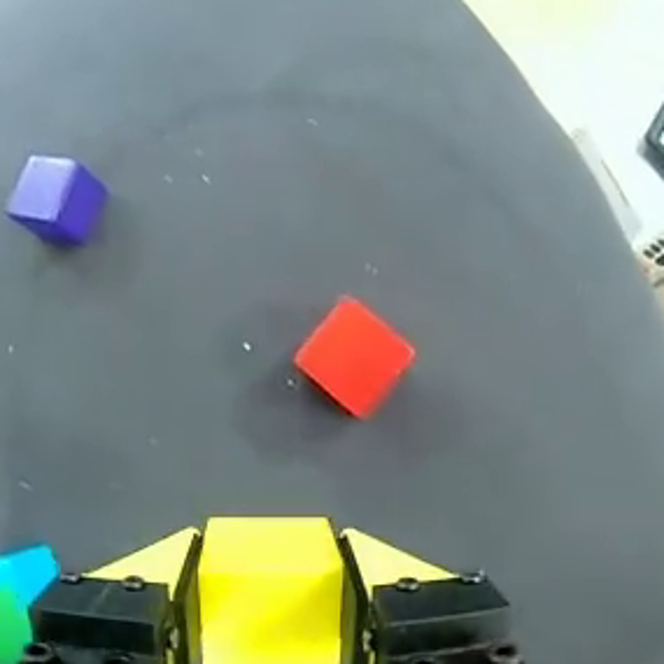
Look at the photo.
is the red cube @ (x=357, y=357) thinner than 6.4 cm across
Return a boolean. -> True
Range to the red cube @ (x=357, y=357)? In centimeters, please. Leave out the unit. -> 16.2
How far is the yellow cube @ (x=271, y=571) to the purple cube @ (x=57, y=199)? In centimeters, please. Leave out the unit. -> 17.3
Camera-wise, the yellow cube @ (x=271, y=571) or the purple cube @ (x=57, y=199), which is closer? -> yellow cube
